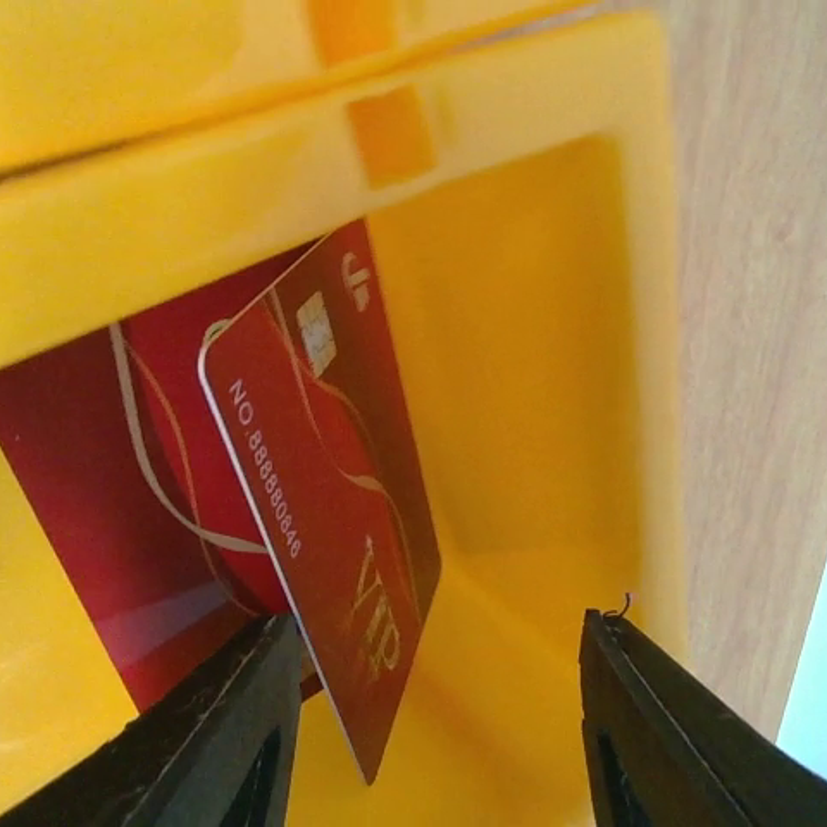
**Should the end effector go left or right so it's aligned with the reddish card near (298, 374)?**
Left.

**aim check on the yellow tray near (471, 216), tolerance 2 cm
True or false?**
False.

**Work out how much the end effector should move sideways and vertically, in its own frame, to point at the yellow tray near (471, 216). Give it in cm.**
Right: 0.4 cm and up: 5.6 cm.

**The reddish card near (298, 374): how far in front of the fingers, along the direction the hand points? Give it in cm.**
1.4 cm.

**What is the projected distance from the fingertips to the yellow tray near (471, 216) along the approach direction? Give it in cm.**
1.8 cm.

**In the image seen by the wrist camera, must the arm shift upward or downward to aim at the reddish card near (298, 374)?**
Up.

